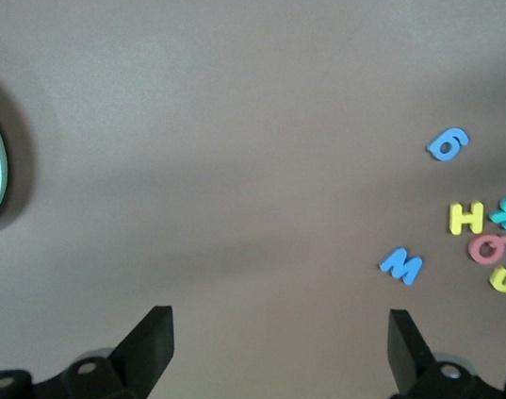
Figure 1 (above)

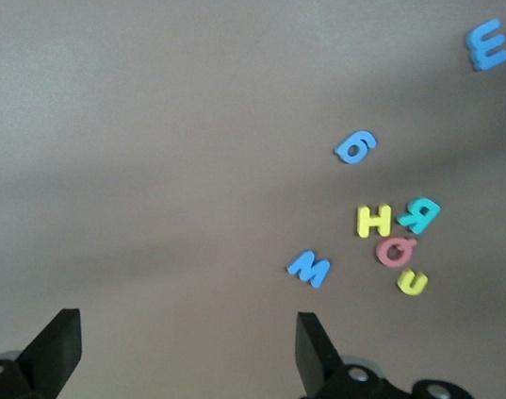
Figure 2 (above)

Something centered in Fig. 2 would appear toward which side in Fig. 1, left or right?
right
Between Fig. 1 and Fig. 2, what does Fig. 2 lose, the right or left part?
left
